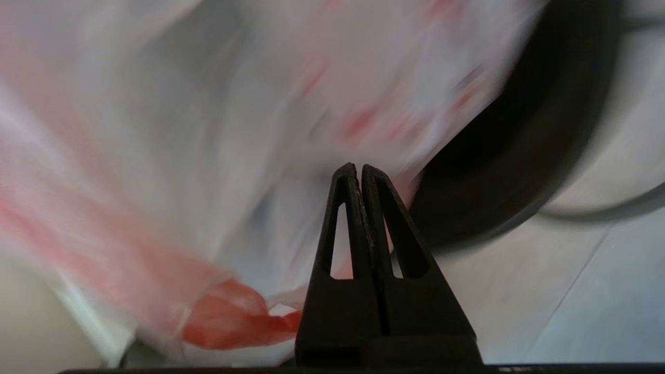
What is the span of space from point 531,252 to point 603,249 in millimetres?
89

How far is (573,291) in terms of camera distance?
497 millimetres

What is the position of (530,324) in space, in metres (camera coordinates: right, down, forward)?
(0.328, 0.225, 0.546)

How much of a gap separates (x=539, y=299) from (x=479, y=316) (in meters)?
0.097

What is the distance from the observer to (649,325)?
0.491 metres

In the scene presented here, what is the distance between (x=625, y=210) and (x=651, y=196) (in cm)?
3.1

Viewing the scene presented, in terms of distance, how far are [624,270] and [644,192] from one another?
4.95 inches

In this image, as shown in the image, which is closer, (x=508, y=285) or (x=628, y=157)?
(x=628, y=157)

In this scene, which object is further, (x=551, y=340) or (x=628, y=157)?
(x=551, y=340)

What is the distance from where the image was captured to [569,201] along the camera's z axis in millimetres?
436

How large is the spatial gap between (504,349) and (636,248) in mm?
272

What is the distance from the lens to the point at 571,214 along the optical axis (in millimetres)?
443

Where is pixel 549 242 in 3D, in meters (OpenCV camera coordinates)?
(0.309, 0.077, 0.471)

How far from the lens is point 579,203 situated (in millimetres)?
433

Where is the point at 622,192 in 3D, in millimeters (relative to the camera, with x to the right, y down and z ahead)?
(364, 4, 412)

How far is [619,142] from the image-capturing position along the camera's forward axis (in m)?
0.386

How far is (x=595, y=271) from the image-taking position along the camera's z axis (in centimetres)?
47.2

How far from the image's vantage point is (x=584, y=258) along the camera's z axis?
1.535ft

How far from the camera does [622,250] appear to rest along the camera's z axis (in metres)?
0.448

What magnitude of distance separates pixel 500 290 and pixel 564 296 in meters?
0.092
